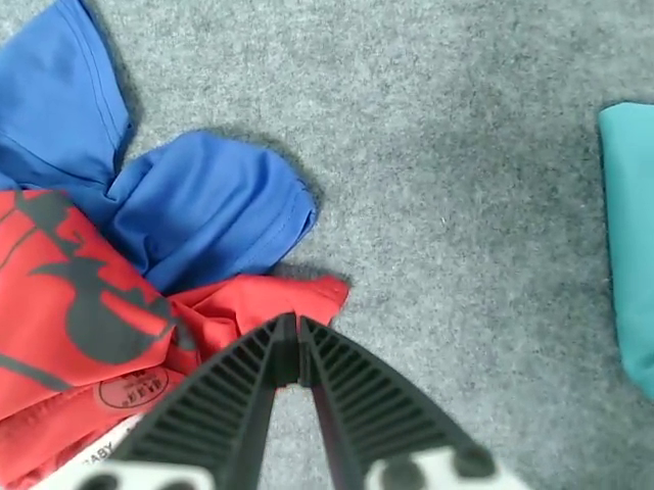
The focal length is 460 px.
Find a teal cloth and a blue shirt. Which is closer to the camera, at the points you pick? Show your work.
Teal cloth: pixel (625, 123), depth: about 23.4 cm
Blue shirt: pixel (207, 208), depth: about 25.9 cm
Comparison: 23.4 < 25.9
Answer: teal cloth
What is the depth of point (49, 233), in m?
0.214
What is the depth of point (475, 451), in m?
0.074
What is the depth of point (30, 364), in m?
0.174
